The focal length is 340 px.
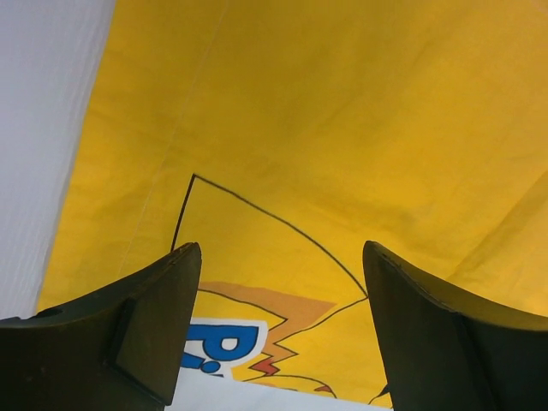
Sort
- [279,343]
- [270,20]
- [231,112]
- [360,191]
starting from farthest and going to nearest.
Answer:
1. [279,343]
2. [360,191]
3. [231,112]
4. [270,20]

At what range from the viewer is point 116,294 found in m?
0.09

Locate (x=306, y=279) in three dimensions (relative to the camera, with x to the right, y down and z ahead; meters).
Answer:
(0.020, 0.054, 0.248)

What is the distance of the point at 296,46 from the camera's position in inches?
6.21

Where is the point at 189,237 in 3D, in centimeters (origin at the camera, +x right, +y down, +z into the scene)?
(-5.7, 2.0, 21.5)

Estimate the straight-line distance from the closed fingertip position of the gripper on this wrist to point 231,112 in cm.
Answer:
7.6

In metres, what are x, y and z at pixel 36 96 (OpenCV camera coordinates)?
(-0.117, -0.053, 0.160)

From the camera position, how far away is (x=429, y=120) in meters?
0.19

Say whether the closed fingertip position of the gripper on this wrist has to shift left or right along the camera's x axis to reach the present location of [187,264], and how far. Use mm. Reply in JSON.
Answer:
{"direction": "left", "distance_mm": 36}

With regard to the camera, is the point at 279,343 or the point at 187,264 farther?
the point at 279,343

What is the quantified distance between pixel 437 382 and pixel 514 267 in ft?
0.78

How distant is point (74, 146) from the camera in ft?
0.57

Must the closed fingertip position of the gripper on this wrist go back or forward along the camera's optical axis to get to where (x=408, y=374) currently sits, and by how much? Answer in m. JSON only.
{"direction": "back", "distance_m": 0.056}

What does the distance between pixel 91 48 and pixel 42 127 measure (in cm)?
5.0

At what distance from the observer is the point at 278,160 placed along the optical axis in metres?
0.19

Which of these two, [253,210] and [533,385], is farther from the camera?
[253,210]

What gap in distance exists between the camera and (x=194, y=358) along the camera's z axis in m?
0.29

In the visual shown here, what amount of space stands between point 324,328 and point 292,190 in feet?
0.47

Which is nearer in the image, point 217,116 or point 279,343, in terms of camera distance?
point 217,116

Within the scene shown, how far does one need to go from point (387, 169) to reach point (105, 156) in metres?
0.16

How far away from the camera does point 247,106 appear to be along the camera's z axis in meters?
0.17

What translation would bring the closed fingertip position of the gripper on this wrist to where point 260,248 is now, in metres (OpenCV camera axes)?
(-0.013, 0.010, 0.077)

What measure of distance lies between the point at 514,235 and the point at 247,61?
0.736 ft

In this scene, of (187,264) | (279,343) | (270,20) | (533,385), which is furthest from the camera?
(279,343)

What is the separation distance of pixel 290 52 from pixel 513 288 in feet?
0.87

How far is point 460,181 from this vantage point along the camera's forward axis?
0.21 meters

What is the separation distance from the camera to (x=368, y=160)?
19.6cm
